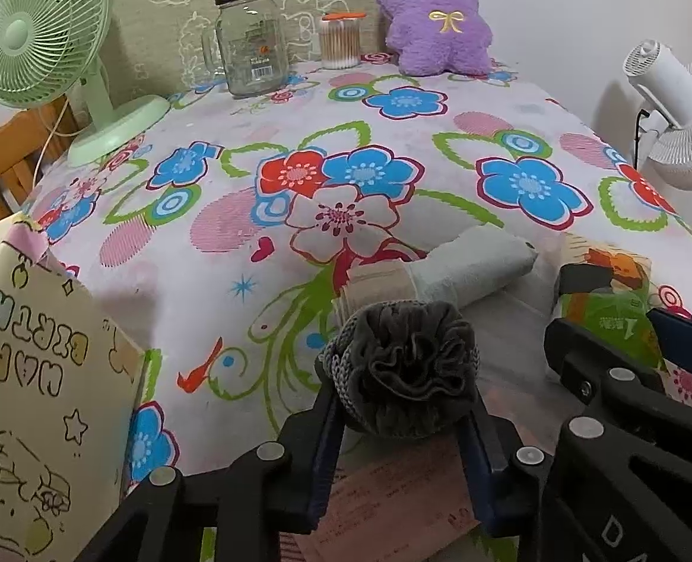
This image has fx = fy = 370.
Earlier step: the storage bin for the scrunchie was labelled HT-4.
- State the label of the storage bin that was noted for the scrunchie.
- The storage bin was labelled HT-4.
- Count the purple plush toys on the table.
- Just one.
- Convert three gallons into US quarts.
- Three gallons is equal to 12 US quarts.
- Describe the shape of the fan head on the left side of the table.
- The fan head is round.
- Depth reading at the purple plush bunny at pixel (438,15) (mm)?
- 345 mm.
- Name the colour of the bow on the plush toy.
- Yellow.
- Taking depth into account, what's the distance between the spot at pixel (394,516) and the purple plush bunny at pixel (438,15) (mm)?
- 476 mm.
